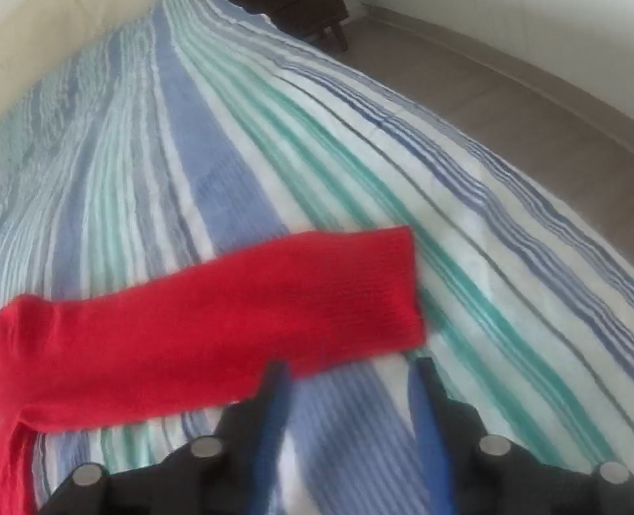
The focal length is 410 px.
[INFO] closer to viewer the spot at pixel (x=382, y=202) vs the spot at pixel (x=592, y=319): spot at pixel (x=592, y=319)
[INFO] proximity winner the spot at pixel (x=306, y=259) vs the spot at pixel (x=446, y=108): spot at pixel (x=306, y=259)
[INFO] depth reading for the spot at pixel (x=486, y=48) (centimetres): 103.0
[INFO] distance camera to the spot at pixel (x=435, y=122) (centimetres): 26.1
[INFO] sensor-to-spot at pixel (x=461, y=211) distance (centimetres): 20.9
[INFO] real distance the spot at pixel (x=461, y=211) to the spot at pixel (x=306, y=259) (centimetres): 9.0
